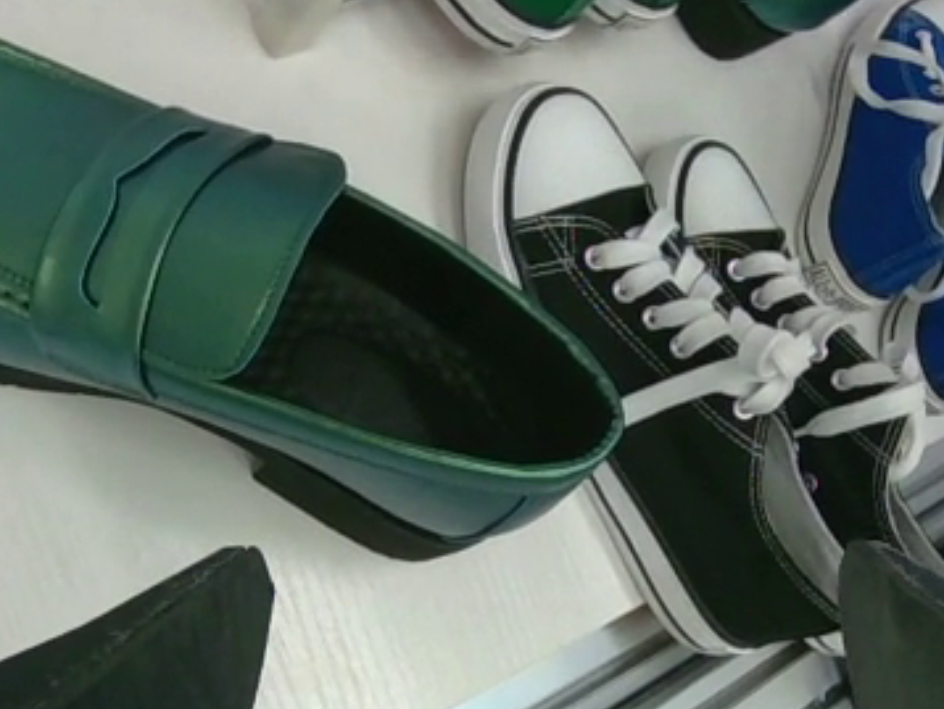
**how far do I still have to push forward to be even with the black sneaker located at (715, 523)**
0.156 m

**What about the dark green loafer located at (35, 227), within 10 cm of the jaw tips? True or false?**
false

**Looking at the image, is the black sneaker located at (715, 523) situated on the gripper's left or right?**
right

